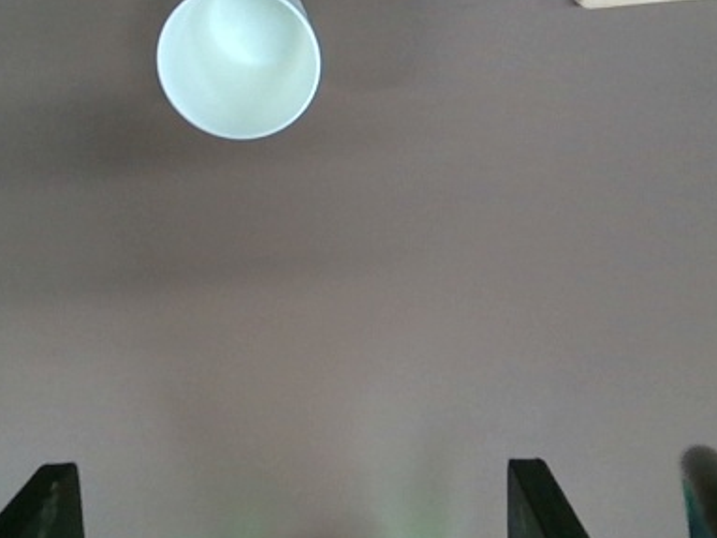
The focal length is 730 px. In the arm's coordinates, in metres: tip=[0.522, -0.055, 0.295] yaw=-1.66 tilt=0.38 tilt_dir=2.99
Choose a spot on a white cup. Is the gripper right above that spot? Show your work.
White cup: at (251, 74)
Going straight down, the gripper lands at: (327, 70)
Error right in the image: about -0.038 m
Error up in the image: about 0.016 m
Image right, in the arm's axes = (cos(yaw), sin(yaw)) = (cos(-1.66), sin(-1.66)) = (-0.089, -0.996)
Image up, in the arm's axes = (-sin(yaw), cos(yaw)) = (0.996, -0.089)
Move = error right * image right + error up * image up = -0.038 * (-0.089, -0.996) + 0.016 * (0.996, -0.089) = (0.019, 0.036) m
New position = tip + move = (0.522, -0.055) + (0.019, 0.036) = (0.541, -0.019) m
Distance to move = sqrt(0.019^2 + 0.036^2) = 0.041 m
Lined up (within 0.02 m)? 0.041 >= 0.02, so no
